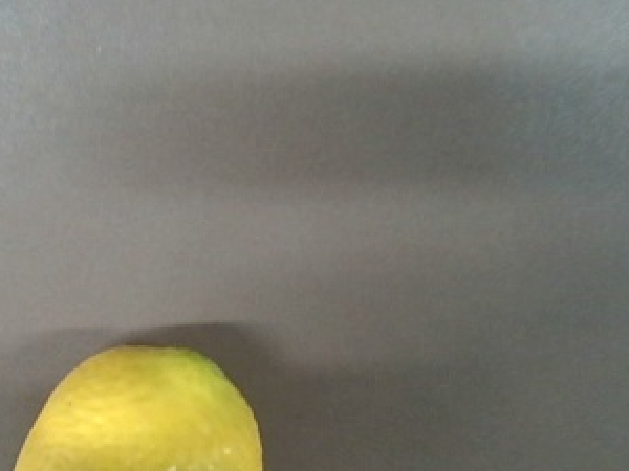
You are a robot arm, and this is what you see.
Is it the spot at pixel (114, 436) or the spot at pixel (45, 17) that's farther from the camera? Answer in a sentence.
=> Given the spot at pixel (114, 436) and the spot at pixel (45, 17), the farther one from the lens is the spot at pixel (45, 17).
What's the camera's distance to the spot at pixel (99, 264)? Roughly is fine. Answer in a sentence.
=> The camera depth at the spot at pixel (99, 264) is 221 mm.
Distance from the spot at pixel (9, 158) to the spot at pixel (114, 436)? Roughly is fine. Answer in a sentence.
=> The direct distance between the spot at pixel (114, 436) and the spot at pixel (9, 158) works out to 84 mm.
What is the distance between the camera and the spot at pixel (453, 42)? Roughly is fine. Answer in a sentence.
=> The estimated depth of the spot at pixel (453, 42) from the camera is 226 mm.
